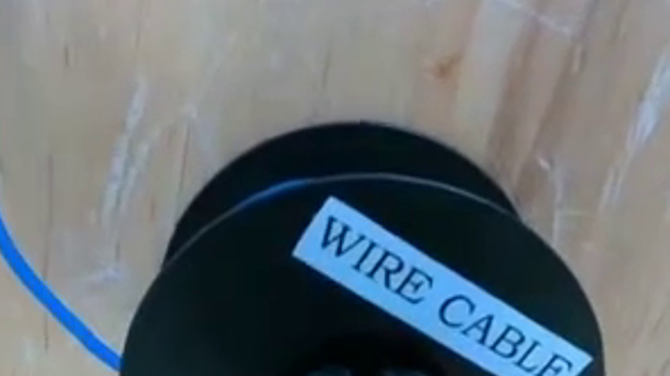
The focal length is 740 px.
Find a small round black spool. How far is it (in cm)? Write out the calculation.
Pixel: (247, 318)
Endpoints: (132, 327), (581, 288)
Apparent span = √((581 − 132)² + (327 − 288)²) = 451 px
True span ≈ 6.3 cm
Depth = focal length × true span ÷ apparent span = 740 × 6.3 ÷ 451 = 10.3 cm
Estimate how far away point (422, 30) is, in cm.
11.3
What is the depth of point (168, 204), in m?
0.124
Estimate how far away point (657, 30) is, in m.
0.112
